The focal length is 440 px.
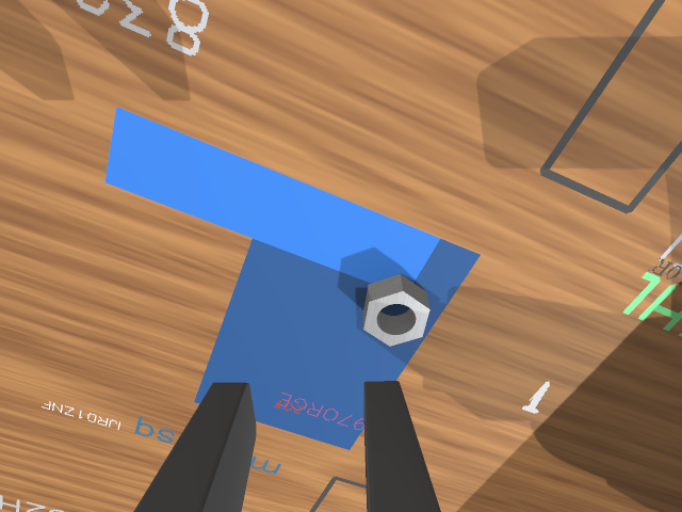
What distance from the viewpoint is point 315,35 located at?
10.9 centimetres

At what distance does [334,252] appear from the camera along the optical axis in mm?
139

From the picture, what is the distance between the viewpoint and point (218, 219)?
0.443 feet

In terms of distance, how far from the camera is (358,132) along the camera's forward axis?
120 mm

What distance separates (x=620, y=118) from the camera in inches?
4.56

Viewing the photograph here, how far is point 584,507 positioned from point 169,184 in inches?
8.76

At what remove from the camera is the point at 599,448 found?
0.180 metres

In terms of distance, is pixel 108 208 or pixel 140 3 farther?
pixel 108 208

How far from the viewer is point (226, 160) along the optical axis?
126 millimetres

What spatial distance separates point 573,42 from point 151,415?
0.194 meters

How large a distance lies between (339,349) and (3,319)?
12.2cm

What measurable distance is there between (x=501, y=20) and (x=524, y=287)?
0.261 feet

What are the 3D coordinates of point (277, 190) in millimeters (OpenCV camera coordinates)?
(-19, -19, 130)

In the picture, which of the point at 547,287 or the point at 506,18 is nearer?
the point at 506,18

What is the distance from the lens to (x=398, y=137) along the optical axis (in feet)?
0.395

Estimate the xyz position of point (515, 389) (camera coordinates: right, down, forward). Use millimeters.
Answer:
(66, 51, 165)

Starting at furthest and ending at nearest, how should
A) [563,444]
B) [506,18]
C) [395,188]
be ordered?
[563,444] > [395,188] > [506,18]
